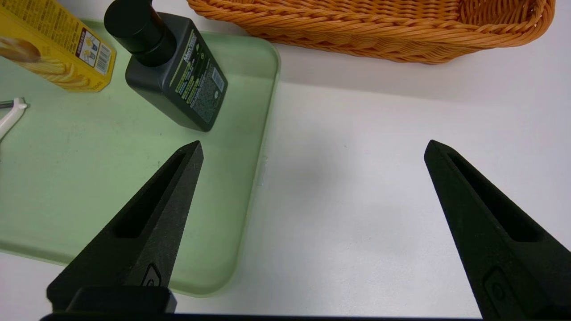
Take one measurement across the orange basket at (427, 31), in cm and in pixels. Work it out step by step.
Actual size ≈ 25.5 cm
Edge pixels: (248, 31), (544, 31)
Size in the image = 544 - 248 = 296 px
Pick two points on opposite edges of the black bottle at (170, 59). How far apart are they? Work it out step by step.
Actual size ≈ 7.0 cm
Edge pixels: (128, 84), (203, 41)
Size in the image = sqrt((203 - 128)^2 + (84 - 41)^2) = 86 px
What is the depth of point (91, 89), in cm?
32.0
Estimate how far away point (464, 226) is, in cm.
8.9
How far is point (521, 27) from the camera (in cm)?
21.3
